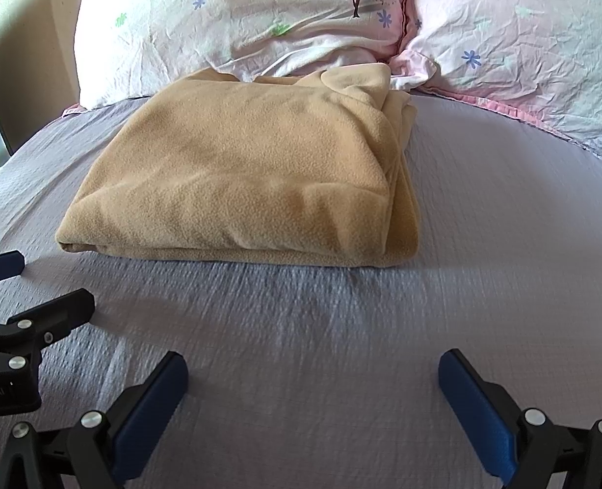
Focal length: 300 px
Estimate how far from the lens the sheet located at (x=512, y=256) is. No need to be exact. Tell me briefly.
Answer:
Roughly 0.14 m.
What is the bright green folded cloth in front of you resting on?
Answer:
The folded cloth is tan, not bright green, and it's resting on the bed.
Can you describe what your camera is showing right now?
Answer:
I'm looking across a bed with a plain grey sheet, with pillows in pale, patterned covers with pink edging at the back. A folded piece of soft fabric lies on the bed in front of them. Parts of black grippers with blue pads show at the bottom and left edges of the view.
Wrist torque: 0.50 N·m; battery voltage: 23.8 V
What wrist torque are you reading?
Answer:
0.50 N·m
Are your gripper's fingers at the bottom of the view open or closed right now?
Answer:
They're open.
